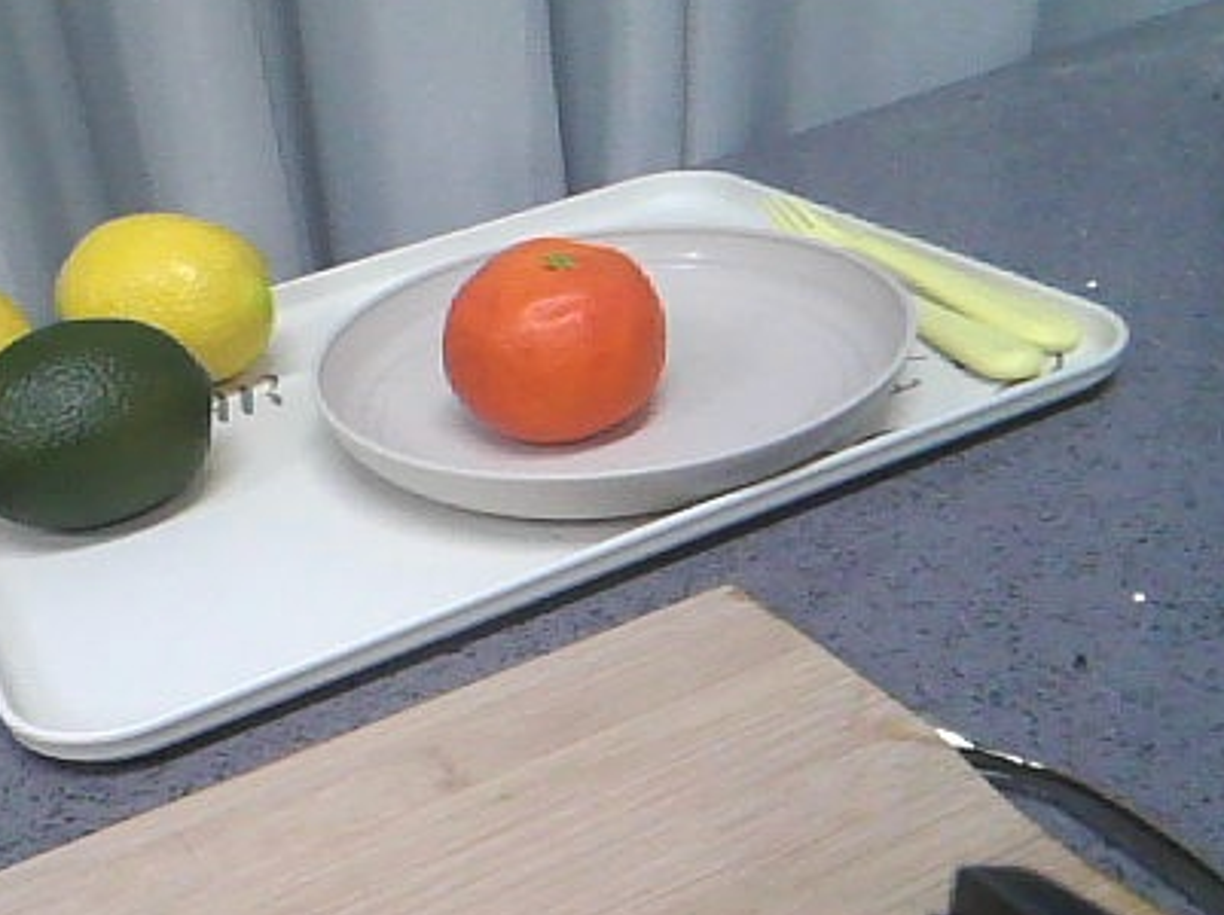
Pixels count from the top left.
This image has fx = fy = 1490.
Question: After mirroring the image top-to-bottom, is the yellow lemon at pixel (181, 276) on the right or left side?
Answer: Left.

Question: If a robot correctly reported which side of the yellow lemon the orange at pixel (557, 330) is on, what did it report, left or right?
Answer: Right.

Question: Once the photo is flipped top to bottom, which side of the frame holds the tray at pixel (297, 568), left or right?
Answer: Left.

